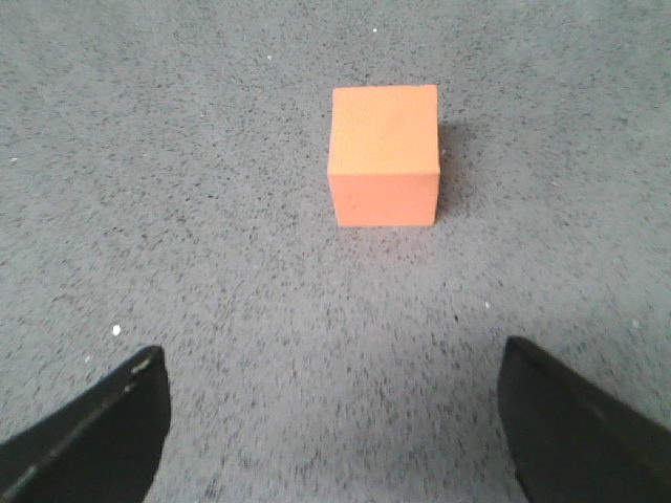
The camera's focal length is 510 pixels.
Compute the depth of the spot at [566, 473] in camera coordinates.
89 mm

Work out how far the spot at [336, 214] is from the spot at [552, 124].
160 mm

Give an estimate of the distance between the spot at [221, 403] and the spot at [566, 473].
229 mm

